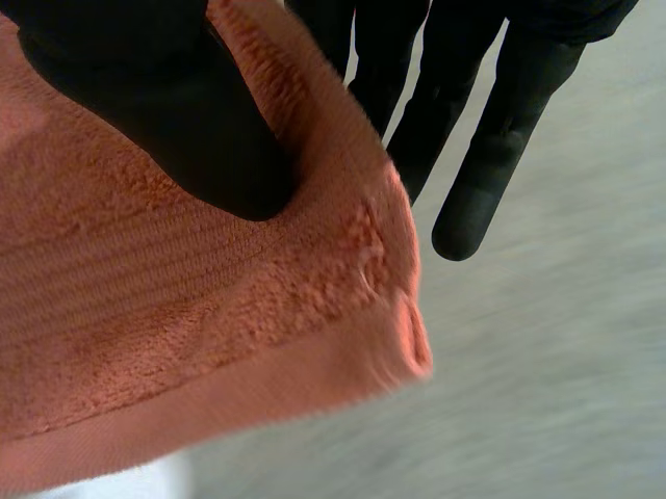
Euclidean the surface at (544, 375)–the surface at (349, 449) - 11.0 inches.
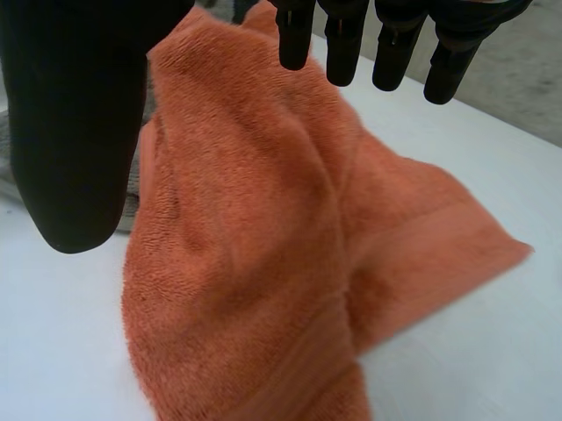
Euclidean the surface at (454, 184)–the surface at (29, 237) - 16.4 inches.
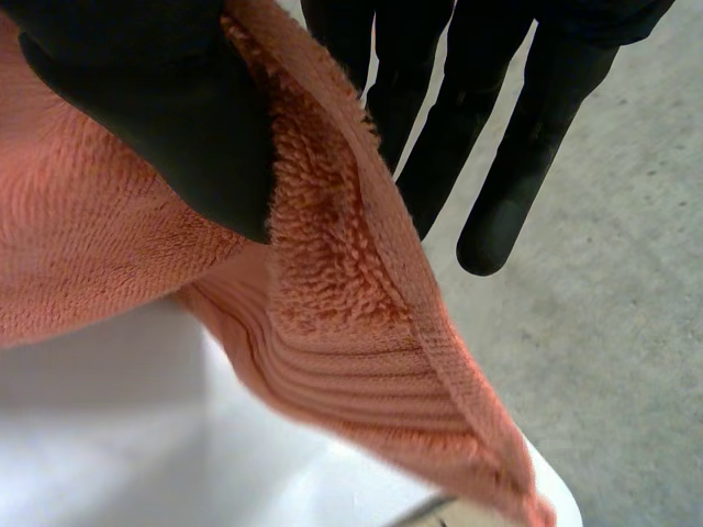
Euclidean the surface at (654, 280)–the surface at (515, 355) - 8.2 inches.
